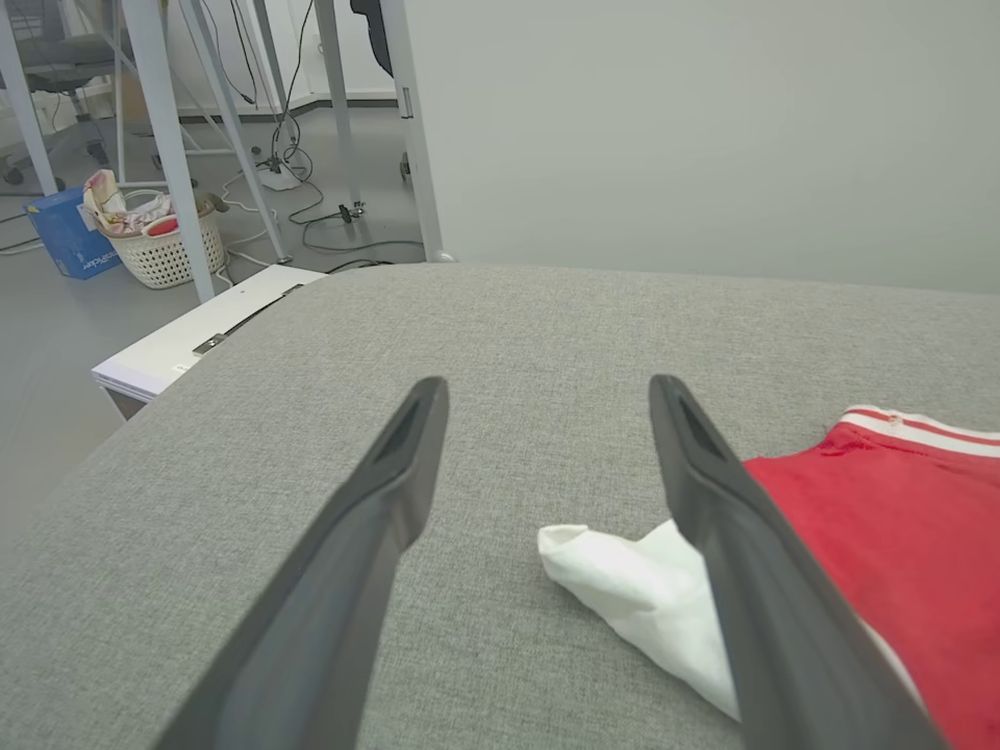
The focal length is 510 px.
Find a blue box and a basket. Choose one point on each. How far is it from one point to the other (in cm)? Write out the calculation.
Blue box: at (69, 235), depth ≈ 122.6 cm
Basket: at (164, 251), depth ≈ 118.1 cm
Offset in the image plane ≈ 28.7 cm
Depth offset = 122.6 − 118.1 = 4.5 cm
Straight-line distance = √(offset in the image plane² + depth offset²) = √(28.7² + 4.5²) = 29.1 cm
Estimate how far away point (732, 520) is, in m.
0.07
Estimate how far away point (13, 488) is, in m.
0.74
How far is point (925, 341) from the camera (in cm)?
29.8
